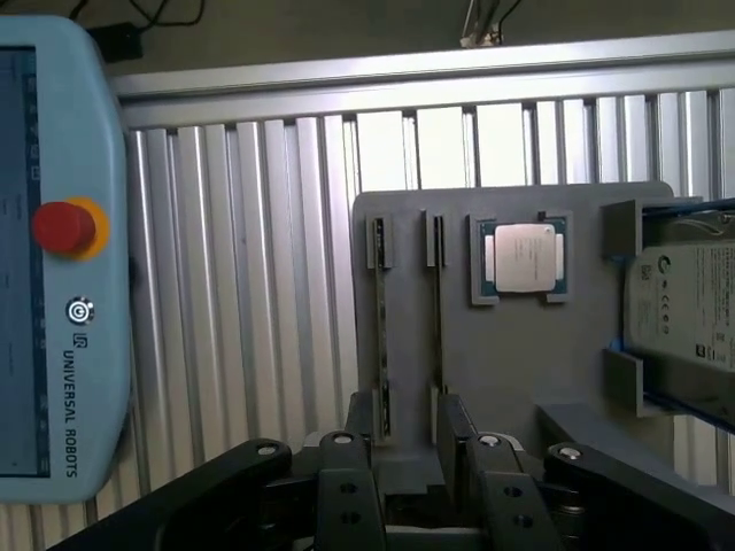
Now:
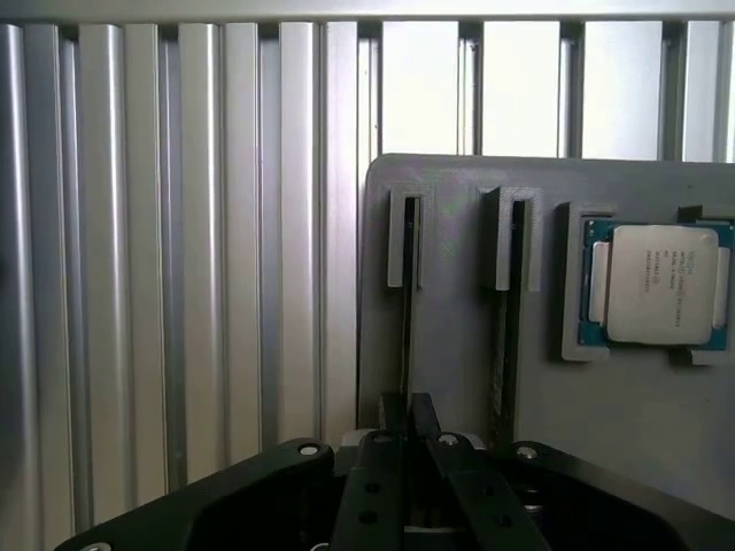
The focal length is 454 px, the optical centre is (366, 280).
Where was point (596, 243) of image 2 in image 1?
[486, 237]
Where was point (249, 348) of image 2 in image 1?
[290, 313]
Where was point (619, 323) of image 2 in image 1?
[502, 281]
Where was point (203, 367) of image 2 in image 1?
[264, 326]
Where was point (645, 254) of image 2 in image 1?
[514, 240]
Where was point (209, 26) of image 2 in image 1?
[254, 123]
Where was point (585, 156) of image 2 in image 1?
[482, 185]
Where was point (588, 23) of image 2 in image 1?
[478, 106]
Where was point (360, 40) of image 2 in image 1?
[344, 124]
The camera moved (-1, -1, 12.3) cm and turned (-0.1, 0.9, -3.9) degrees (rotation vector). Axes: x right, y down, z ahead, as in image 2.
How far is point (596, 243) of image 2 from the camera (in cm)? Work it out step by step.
In image 1: (486, 237)
Lens distortion: small
Without the rotation = (486, 237) rotated by (0.1, -0.9, 3.9) degrees = (481, 244)
Disparity in x = 481 - 596 = -115 px
Pixels from centre = 481 - 366 = 115 px
Depth = (focal length · move right - pixels from centre · move ahead) / disparity = (454 · (-1) - 115 · 12.3) / (-115) = (-454 - 1414.5) / (-115) = -1868.5 / (-115) = 16.2 cm
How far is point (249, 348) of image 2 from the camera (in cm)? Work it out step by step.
In image 1: (290, 313)
Lens distortion: small
Without the rotation = (290, 313) rotated by (0.1, -0.9, 3.9) degrees = (281, 307)
Disparity in y = 307 - 348 = -41 px
Pixels from centre = 307 - 280 = 27 px
Depth = (focal length · move down - pixels from centre · move ahead) / disparity = (454 · (-1) - 27 · 12.3) / (-41) = (-454 - 332.1) / (-41) = -786.1 / (-41) = 19.2 cm
